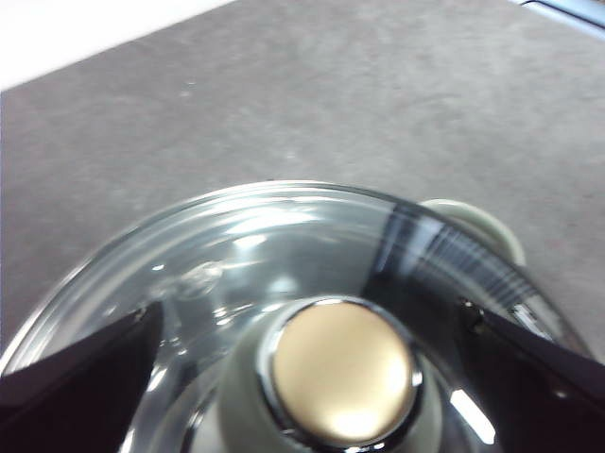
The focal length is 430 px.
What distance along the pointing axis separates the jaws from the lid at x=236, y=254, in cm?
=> About 8.6 cm.
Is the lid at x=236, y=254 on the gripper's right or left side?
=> Left!
